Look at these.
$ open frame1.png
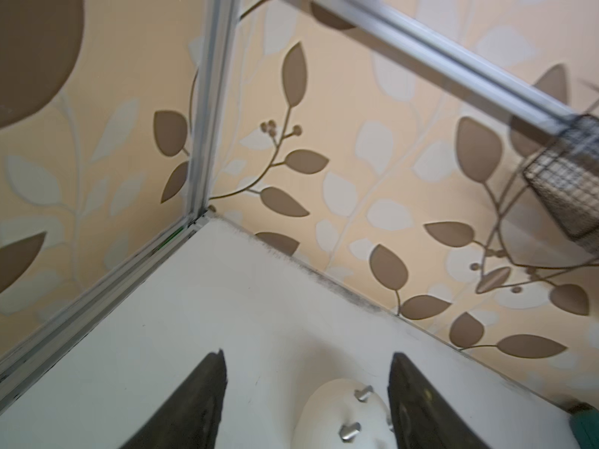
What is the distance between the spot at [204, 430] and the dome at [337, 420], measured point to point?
24.4 cm
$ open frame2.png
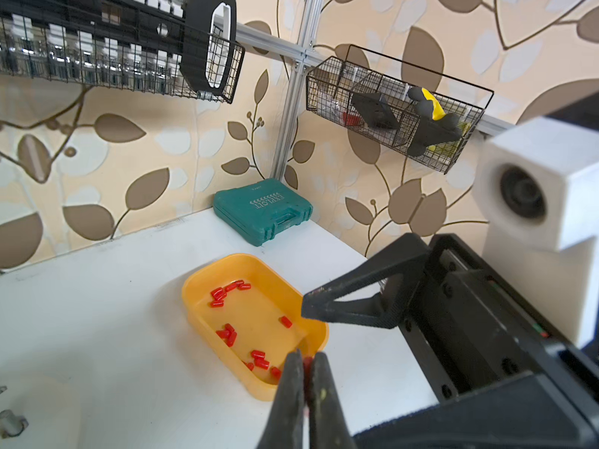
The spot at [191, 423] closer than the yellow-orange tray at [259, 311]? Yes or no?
yes
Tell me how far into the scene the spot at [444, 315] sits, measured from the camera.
13.8 cm
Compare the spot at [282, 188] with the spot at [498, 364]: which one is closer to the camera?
the spot at [498, 364]
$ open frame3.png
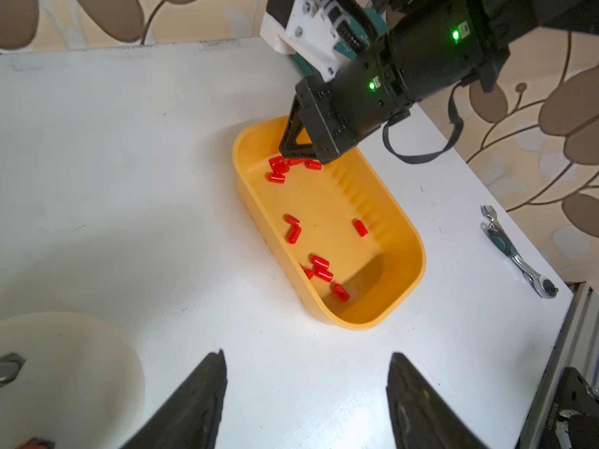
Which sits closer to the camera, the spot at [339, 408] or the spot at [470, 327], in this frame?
the spot at [339, 408]
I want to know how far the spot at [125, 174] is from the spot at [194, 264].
12.7 cm
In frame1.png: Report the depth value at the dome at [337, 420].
26.9 cm
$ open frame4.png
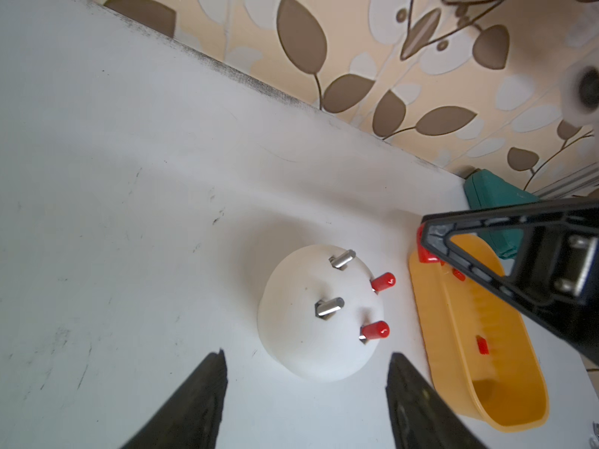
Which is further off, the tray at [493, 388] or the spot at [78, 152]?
the tray at [493, 388]
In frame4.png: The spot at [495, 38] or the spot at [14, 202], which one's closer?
the spot at [14, 202]
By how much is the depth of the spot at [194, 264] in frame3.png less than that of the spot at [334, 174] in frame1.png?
18.1 cm
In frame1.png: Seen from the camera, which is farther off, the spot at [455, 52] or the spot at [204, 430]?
the spot at [455, 52]
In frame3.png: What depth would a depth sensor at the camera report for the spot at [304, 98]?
22.5 cm
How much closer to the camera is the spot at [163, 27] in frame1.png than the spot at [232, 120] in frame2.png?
36.7 cm
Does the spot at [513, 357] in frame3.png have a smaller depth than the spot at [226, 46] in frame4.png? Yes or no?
yes
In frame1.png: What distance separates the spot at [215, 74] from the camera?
40.8 cm
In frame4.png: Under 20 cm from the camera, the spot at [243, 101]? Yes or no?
no
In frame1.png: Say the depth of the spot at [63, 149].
25.8 cm
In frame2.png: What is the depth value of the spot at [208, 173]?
68.9 cm
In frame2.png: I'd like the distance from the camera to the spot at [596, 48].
41.4 cm
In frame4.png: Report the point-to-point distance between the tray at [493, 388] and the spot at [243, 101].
57.0 cm
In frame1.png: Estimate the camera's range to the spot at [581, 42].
28.3 cm
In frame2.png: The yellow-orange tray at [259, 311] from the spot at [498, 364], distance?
43.9 cm
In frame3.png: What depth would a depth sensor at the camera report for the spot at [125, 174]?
29.0 cm
